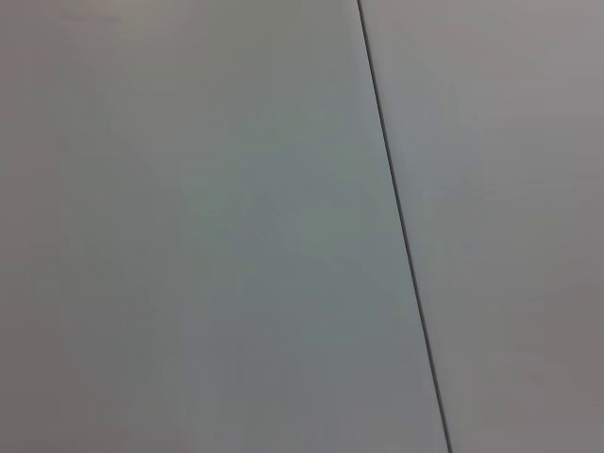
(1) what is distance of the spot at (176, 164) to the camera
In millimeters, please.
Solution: approximately 518 millimeters
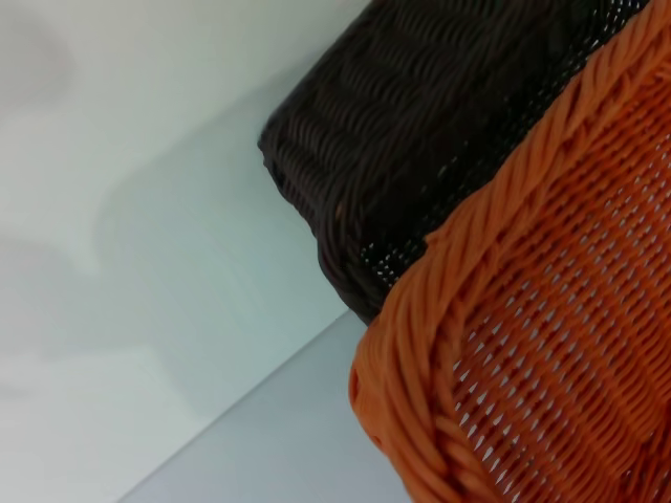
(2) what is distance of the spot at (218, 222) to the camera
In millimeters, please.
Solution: approximately 345 millimeters
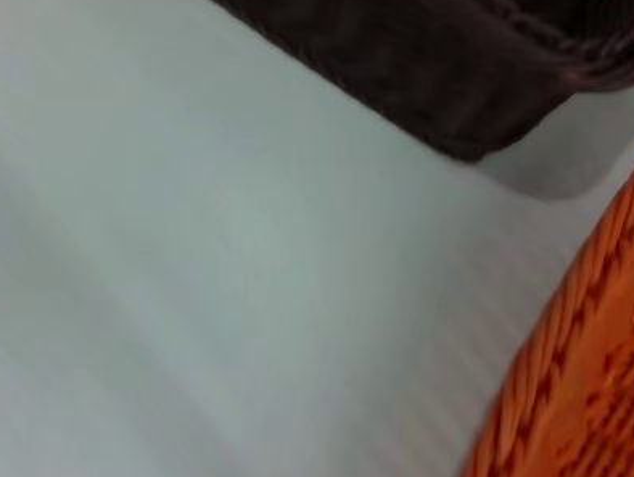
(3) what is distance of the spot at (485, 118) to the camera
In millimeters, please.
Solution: approximately 376 millimeters
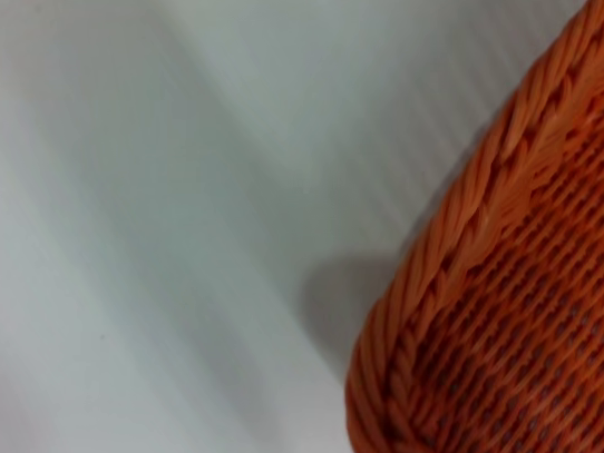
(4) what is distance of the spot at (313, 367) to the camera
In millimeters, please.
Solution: approximately 250 millimeters
